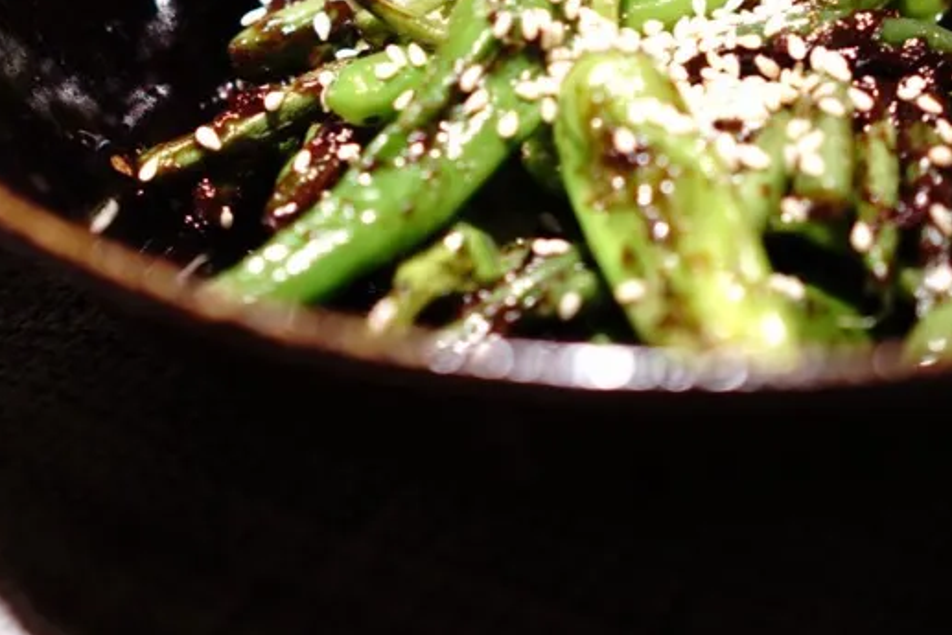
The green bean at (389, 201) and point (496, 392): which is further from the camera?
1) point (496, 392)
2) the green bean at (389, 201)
2)
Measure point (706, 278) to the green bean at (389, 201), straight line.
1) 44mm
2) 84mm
1)
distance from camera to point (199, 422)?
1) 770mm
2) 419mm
2)
